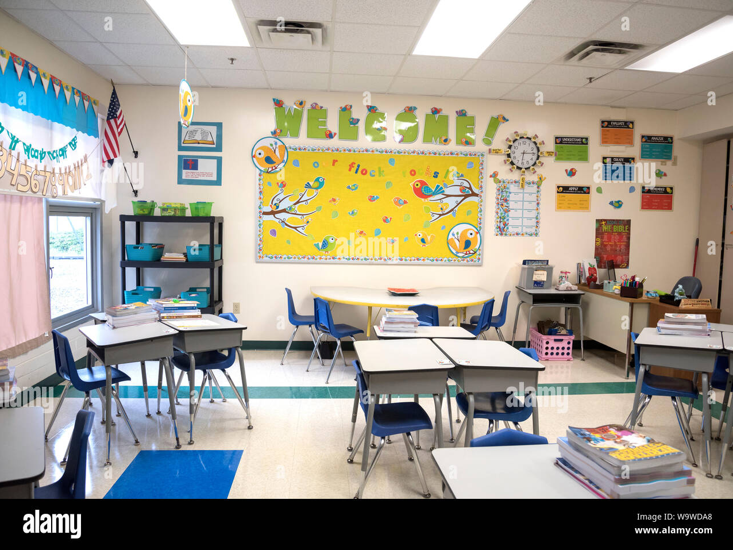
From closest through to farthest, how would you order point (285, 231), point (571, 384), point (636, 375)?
point (636, 375) < point (571, 384) < point (285, 231)

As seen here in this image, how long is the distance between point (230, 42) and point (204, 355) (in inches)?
113

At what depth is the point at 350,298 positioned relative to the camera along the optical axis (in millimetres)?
5165

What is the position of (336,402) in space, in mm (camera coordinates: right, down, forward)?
(-276, 1162, 4341)

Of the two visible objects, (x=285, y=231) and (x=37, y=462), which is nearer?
(x=37, y=462)

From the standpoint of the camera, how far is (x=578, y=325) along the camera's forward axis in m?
6.43

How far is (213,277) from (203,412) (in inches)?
73.9

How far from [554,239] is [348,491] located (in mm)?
4713

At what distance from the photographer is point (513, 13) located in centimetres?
375

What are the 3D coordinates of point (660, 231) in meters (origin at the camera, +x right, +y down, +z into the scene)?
(4.00, -0.59, 6.44)

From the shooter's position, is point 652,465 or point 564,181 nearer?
point 652,465

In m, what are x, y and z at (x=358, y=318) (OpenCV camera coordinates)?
(-0.10, 0.57, 6.22)

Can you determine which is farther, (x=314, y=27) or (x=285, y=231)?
(x=285, y=231)

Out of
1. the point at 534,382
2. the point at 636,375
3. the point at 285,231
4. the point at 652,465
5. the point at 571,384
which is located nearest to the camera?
the point at 652,465

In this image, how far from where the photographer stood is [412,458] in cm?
310

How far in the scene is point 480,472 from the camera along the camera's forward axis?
5.68 feet

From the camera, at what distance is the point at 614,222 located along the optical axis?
638 centimetres

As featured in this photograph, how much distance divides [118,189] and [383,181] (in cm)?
326

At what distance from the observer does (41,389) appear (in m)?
4.26

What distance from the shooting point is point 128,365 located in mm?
5237

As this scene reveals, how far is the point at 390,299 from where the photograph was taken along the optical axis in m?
5.20

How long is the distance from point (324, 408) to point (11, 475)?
107 inches

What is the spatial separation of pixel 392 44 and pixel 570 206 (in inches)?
133
